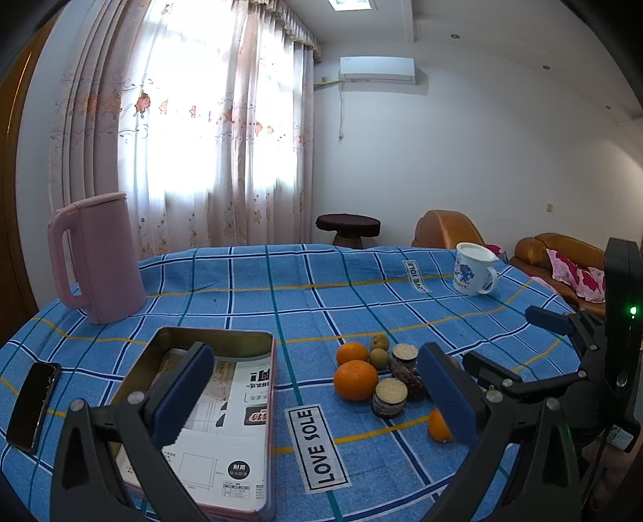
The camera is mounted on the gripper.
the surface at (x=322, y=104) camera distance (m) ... 2.24
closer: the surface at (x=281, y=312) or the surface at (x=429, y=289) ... surface at (x=281, y=312)
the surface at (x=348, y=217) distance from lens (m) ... 2.34
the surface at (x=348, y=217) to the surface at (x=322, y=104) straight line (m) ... 1.34
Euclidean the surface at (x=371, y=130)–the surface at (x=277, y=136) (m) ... 1.05
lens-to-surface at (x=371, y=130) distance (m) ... 2.21
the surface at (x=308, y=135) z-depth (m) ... 2.20
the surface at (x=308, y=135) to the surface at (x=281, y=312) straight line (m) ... 2.34
